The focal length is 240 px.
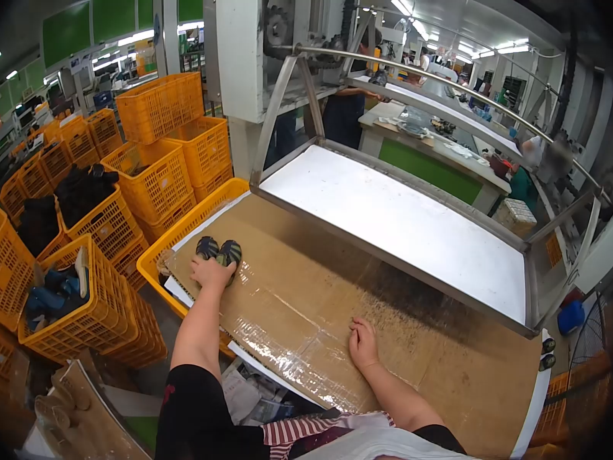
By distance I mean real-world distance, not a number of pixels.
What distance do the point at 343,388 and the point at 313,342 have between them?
14.0 centimetres

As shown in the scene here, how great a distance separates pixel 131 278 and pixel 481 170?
9.257 ft

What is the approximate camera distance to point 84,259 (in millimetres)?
669

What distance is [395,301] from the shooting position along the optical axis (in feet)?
2.042

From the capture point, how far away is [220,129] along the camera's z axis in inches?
64.48

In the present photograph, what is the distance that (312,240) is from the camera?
2.500 feet

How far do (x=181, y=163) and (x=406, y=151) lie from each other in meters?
1.698

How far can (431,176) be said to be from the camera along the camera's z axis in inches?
65.03

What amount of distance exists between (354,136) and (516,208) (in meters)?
1.545

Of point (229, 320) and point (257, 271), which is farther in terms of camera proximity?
point (257, 271)

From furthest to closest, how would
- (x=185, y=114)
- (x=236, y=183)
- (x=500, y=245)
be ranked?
(x=185, y=114)
(x=236, y=183)
(x=500, y=245)

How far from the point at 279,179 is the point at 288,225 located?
9.70 inches

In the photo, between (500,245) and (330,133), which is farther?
(330,133)

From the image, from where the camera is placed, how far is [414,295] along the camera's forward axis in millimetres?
633

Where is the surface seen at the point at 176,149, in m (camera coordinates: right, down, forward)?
(-0.837, -0.518, 1.292)

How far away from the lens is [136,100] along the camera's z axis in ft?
3.496

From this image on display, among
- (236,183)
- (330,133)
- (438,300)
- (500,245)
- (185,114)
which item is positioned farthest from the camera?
(330,133)

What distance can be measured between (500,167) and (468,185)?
432 millimetres

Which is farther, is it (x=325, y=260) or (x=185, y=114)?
(x=185, y=114)

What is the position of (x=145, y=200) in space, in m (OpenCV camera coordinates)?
(-1.029, -0.185, 1.252)

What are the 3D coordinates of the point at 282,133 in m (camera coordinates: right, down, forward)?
(-0.223, -0.915, 2.100)

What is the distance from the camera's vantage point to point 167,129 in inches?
57.13

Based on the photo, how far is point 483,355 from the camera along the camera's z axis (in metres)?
0.496
